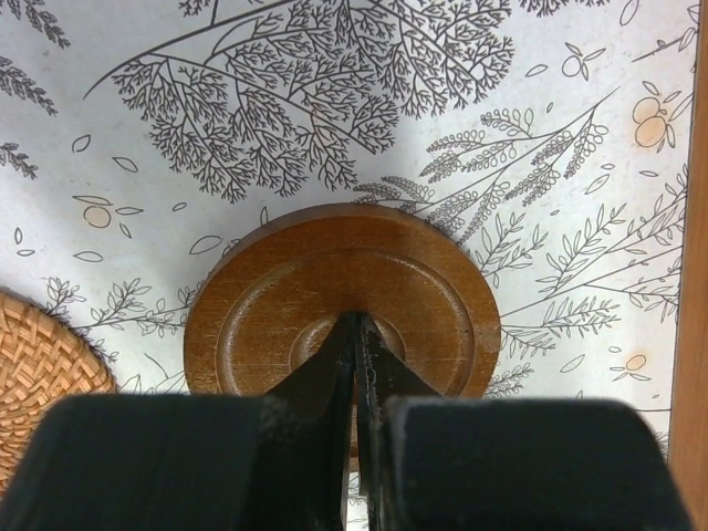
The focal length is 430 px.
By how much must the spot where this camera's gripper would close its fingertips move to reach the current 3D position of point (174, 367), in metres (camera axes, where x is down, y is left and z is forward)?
(0.017, 0.066, 0.006)

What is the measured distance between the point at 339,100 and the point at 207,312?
0.076 m

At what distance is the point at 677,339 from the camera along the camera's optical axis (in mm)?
178

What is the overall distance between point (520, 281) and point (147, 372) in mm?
139

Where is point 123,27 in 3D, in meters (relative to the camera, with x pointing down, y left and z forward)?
(-0.062, 0.060, 0.109)

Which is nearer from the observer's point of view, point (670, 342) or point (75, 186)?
point (75, 186)

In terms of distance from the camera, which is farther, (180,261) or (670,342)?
(670,342)

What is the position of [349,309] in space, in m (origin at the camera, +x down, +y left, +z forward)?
(0.013, 0.003, 0.144)

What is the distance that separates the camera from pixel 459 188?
0.454 ft

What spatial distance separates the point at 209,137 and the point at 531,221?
0.106 metres

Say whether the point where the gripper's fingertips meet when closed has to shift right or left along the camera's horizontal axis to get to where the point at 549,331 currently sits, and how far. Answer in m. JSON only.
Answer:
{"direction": "right", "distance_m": 0.075}

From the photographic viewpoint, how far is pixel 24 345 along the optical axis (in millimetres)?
138

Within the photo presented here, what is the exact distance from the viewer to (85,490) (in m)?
0.030

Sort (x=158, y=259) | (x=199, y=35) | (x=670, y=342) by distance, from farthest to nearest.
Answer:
1. (x=670, y=342)
2. (x=158, y=259)
3. (x=199, y=35)

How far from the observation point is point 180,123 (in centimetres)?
12.1

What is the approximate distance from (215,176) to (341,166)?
0.038 meters

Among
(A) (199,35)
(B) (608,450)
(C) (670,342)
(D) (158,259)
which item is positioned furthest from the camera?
(C) (670,342)

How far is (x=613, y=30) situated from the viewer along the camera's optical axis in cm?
12.3

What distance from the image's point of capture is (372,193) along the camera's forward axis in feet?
0.446

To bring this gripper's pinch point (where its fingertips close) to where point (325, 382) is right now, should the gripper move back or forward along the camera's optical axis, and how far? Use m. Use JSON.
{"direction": "back", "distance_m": 0.063}

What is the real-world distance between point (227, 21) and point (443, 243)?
8.6 centimetres

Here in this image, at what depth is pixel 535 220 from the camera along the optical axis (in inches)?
5.78

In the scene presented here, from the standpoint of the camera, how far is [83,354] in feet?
0.471

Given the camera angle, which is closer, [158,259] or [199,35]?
[199,35]

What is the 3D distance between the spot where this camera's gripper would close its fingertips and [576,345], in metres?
0.093

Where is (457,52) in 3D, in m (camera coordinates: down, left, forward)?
(-0.061, -0.028, 0.121)

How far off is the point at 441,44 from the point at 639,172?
80 mm
